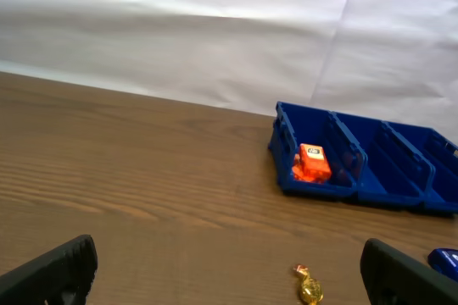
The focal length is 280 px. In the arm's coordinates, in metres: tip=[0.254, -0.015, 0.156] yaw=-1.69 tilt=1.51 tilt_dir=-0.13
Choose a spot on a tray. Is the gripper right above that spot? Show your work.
Tray: at (322, 188)
Going straight down, the gripper lands: below the picture
Gap right in the picture ≈ 0.148 m
Gap up in the picture ≈ 0.242 m
Picture right, in the arm's axes = (cos(yaw), sin(yaw)) = (cos(-1.69), sin(-1.69)) = (-0.119, -0.993)
Picture up, in the arm's axes = (-sin(yaw), cos(yaw)) = (0.993, -0.119)
Move = gap right * picture right + gap up * picture up = 0.148 * (-0.119, -0.993) + 0.242 * (0.993, -0.119) = (0.223, -0.176) m
Target = tip + move = (0.254, -0.015) + (0.223, -0.176) = (0.477, -0.191) m
Distance to move = sqrt(0.223^2 + (-0.176)^2) = 0.284 m
Lined up (within 0.02 m)? 0.284 >= 0.02, so no
